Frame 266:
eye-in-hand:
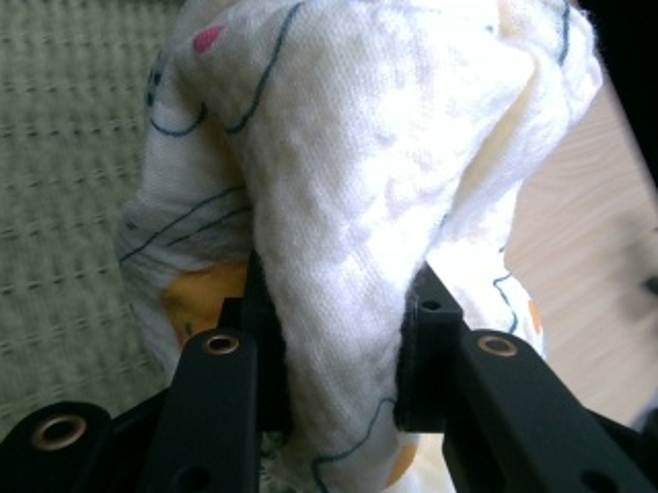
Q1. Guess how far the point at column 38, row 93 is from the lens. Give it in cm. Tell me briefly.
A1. 21.4 centimeters or so.

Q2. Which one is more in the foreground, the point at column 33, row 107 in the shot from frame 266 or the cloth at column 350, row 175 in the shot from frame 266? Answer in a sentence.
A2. The closer one is the cloth at column 350, row 175 in the shot from frame 266.

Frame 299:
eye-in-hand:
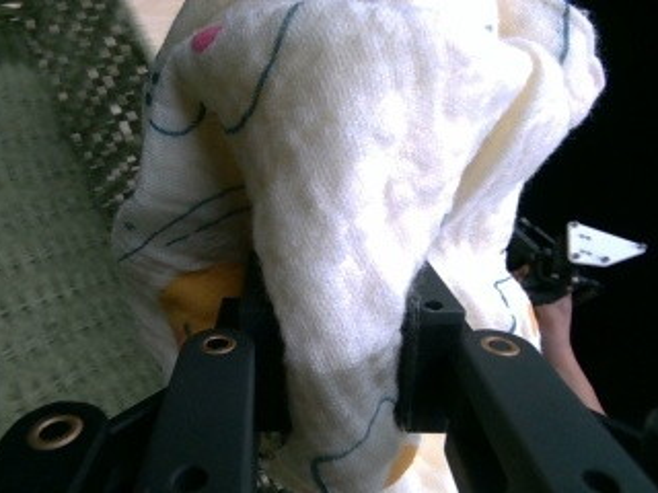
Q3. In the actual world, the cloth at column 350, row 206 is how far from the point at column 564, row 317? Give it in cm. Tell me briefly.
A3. Somewhere around 57.2 centimeters.

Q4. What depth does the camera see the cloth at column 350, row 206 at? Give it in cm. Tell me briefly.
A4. Roughly 7.2 centimeters from the viewpoint.

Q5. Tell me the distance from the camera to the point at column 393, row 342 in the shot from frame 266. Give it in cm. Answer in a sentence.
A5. The camera is 7.8 centimeters from the point at column 393, row 342 in the shot from frame 266.

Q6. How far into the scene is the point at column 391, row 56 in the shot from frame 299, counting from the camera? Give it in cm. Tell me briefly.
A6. 7.0 centimeters from the camera.

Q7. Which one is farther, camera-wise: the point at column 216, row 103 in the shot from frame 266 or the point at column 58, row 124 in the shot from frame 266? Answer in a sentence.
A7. It's the point at column 58, row 124 in the shot from frame 266.

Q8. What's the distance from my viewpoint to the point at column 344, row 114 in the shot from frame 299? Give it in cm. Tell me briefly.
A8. Roughly 7.0 centimeters.

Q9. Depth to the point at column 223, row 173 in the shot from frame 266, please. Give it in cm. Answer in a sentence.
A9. Its depth is about 8.9 centimeters.

